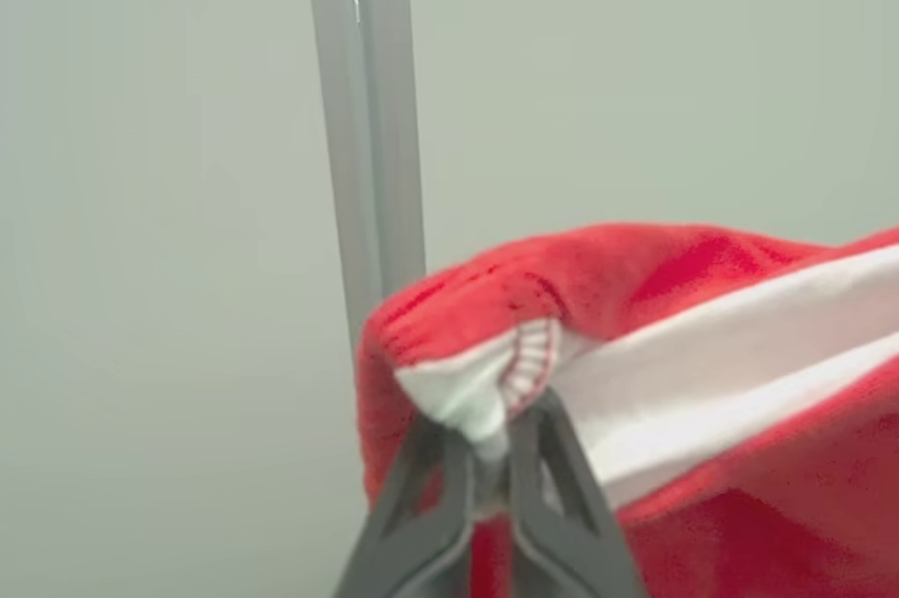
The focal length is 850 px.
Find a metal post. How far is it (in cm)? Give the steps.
Location: (360, 25)
Opposite edges: (319, 58), (412, 52)
Apparent span = √((412 - 319)² + (58 - 52)²) = 93 px
Real span ≈ 5.5 cm
Depth = focal length × real span / apparent span = 850 × 5.5 / 93 = 50.3 cm
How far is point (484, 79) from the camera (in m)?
0.525
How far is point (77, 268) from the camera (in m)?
0.455
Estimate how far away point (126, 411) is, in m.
0.488
